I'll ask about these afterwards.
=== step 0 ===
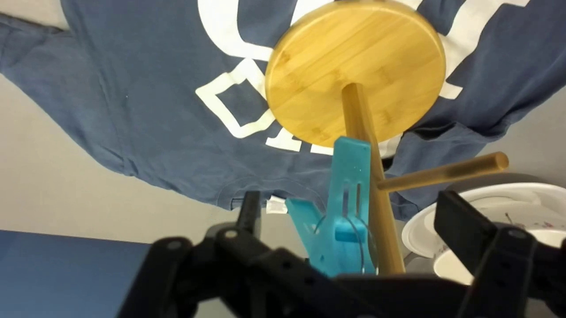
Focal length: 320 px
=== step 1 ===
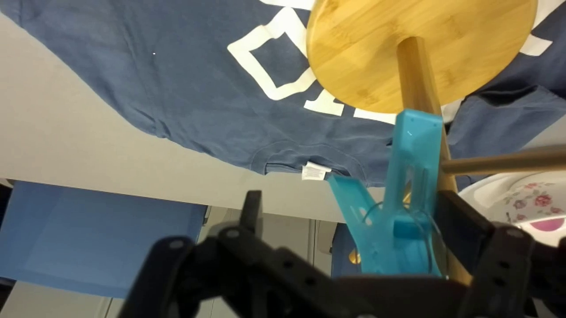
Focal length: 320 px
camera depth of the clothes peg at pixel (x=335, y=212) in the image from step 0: 7.1 inches.
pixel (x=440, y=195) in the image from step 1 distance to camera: 6.0 inches.
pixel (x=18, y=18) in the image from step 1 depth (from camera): 10.7 inches.
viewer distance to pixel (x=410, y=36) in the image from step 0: 10.2 inches.
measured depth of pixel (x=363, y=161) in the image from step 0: 7.4 inches.
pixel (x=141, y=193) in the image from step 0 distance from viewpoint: 18.8 inches.
